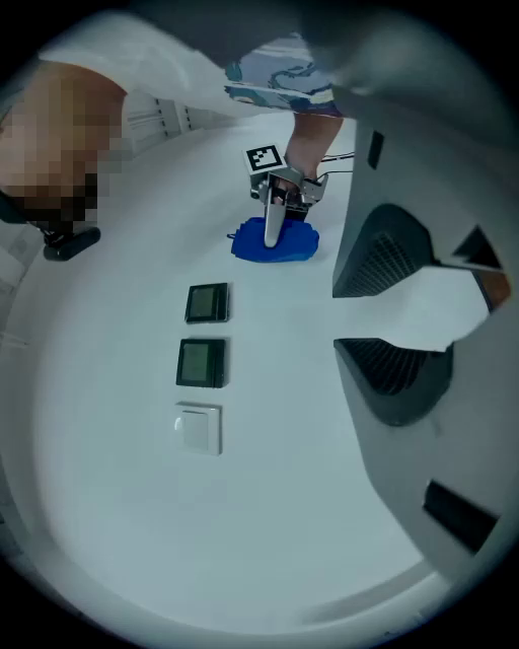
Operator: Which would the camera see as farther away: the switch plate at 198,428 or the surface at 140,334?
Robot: Comparing how far the switch plate at 198,428 and the surface at 140,334 are from the camera, the farther is the surface at 140,334.
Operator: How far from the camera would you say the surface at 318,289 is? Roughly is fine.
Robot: In this image, the depth of the surface at 318,289 is roughly 29 centimeters.
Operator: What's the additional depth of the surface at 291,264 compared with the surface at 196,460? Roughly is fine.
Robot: The additional distance from the camera to the surface at 291,264, beyond the surface at 196,460, is 13 centimeters.
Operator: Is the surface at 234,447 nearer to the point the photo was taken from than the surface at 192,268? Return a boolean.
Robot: True
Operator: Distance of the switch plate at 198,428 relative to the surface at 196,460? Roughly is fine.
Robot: The surface at 196,460 and the switch plate at 198,428 sit about 5 centimeters from each other.
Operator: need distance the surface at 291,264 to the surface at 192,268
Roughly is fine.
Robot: The surface at 291,264 and the surface at 192,268 are 23 centimeters apart.
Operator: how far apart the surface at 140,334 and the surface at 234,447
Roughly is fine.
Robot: Going straight from the surface at 140,334 to the surface at 234,447 covers 29 centimeters.
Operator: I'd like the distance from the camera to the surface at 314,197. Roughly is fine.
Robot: The camera sees the surface at 314,197 at a depth of 22 centimeters.
